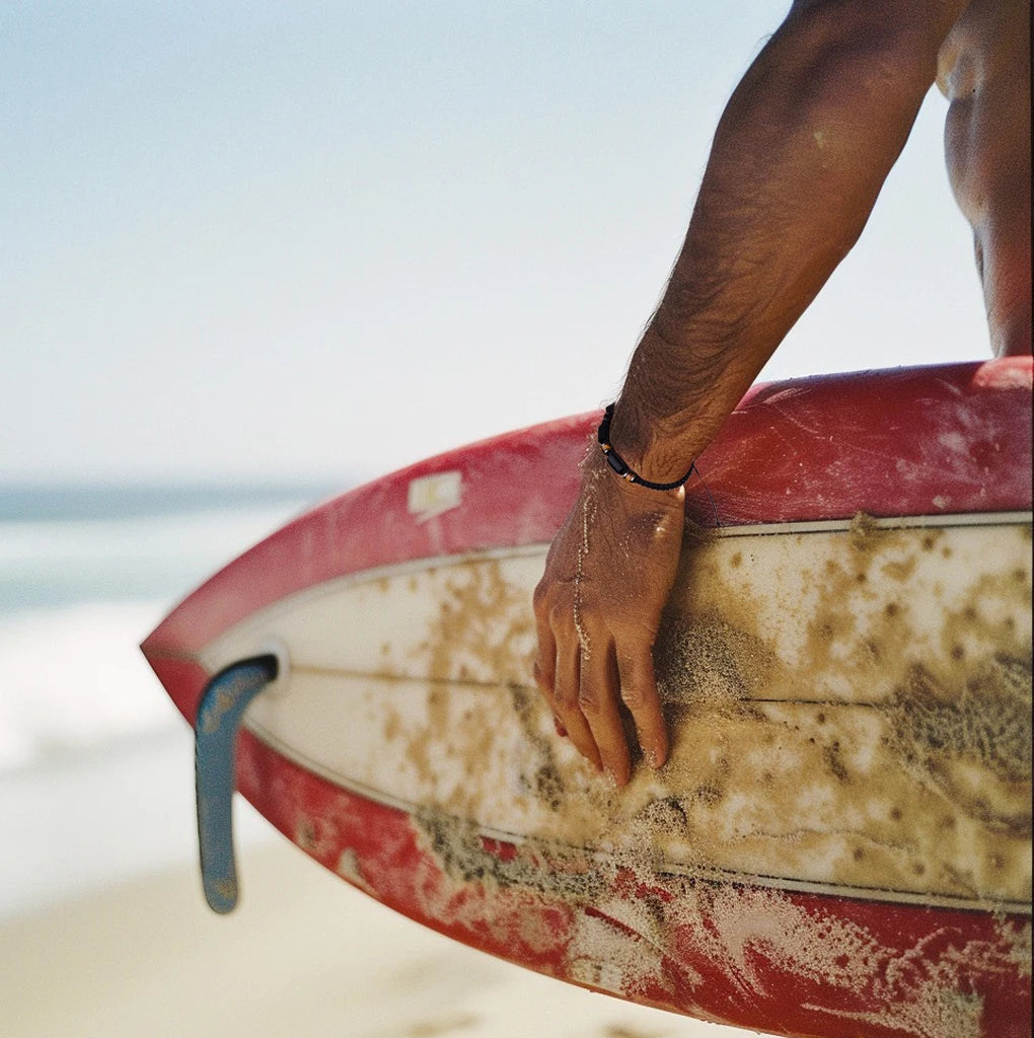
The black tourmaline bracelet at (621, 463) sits 98 centimetres from the camera.
